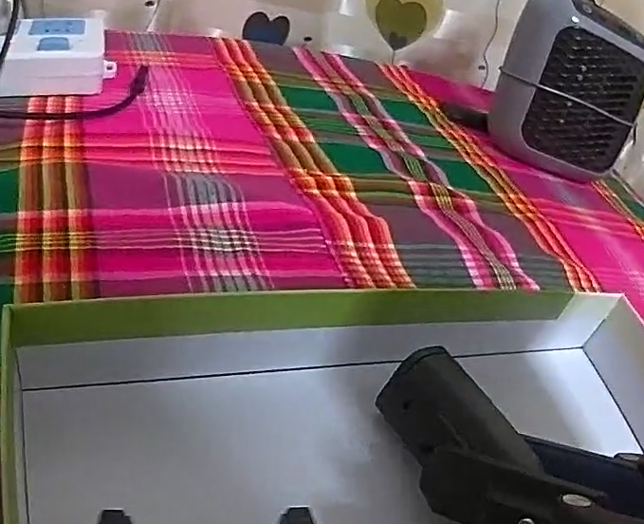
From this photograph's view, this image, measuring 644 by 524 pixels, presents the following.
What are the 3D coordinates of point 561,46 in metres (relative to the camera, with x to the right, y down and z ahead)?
(0.167, -0.150, 0.357)

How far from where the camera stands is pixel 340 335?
18.6 centimetres

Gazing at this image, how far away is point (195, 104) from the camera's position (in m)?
0.33

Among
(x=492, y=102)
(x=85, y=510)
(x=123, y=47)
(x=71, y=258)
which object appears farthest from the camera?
(x=492, y=102)

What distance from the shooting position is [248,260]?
22.7cm

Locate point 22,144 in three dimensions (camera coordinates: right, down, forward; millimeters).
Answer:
(-138, -61, 249)

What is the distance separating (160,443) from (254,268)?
0.09 metres

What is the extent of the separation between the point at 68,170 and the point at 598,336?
0.25 meters

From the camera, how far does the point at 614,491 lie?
0.459 feet

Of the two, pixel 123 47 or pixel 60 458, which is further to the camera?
pixel 123 47

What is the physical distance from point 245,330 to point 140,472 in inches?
2.00

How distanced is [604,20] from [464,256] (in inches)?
9.10

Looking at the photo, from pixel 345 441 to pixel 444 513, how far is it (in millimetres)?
40

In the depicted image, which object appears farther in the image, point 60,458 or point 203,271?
point 203,271

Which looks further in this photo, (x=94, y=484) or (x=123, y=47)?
(x=123, y=47)

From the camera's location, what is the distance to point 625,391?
9.08 inches

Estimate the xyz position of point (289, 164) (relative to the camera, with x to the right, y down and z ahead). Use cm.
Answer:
(-1.5, -5.0, 29.8)

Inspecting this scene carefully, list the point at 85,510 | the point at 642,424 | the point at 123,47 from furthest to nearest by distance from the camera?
the point at 123,47
the point at 642,424
the point at 85,510

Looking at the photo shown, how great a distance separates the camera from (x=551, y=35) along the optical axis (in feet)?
1.17

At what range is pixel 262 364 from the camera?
0.18 meters

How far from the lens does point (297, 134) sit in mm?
331

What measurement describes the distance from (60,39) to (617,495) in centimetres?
33.7

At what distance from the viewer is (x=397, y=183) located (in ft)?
1.02
